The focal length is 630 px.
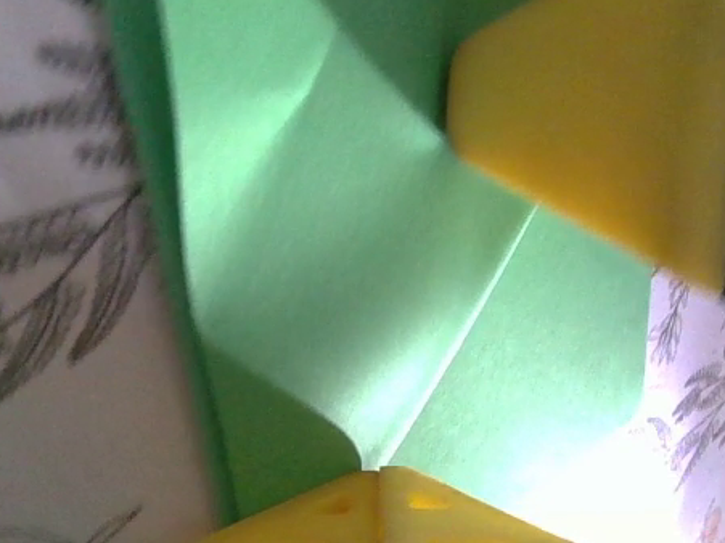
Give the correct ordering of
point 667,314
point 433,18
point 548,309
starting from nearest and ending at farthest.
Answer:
point 433,18 < point 548,309 < point 667,314

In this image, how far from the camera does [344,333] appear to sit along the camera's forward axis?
3.29 inches

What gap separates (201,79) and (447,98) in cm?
3.4

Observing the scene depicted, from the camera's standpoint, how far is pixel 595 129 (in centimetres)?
6.3

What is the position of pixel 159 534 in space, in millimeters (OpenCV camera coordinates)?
(-24, 31, 75)

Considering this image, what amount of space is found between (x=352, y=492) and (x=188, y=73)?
56 mm

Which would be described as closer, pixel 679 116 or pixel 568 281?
pixel 679 116

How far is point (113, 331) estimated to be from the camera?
0.07 metres

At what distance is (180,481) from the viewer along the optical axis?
75 mm

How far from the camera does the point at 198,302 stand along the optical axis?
7.0cm

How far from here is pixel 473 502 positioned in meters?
0.08

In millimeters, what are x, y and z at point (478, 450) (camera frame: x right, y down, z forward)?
(20, 31, 108)

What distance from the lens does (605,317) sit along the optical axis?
0.399ft

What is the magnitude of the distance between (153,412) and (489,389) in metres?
0.06

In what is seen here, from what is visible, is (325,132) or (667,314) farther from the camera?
(667,314)

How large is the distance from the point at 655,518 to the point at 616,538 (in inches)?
0.71

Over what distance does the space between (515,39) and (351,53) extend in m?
0.02

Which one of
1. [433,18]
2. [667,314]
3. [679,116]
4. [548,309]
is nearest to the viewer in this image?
[679,116]

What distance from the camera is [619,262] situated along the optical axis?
0.392ft

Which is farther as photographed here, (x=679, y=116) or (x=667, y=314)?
(x=667, y=314)

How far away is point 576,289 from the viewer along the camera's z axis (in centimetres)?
11.3

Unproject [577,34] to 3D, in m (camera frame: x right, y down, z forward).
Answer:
(0.022, -0.024, 0.063)
